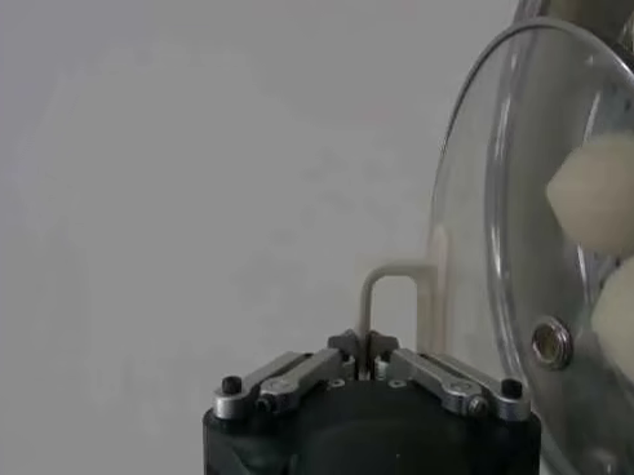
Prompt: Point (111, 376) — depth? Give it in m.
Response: 0.558 m

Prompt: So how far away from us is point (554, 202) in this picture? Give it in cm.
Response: 25.7 cm

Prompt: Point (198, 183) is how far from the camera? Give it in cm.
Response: 54.9 cm

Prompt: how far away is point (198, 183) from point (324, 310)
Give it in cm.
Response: 22.8 cm

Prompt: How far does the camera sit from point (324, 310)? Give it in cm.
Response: 54.1 cm

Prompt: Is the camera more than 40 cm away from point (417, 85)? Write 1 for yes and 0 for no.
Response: 1

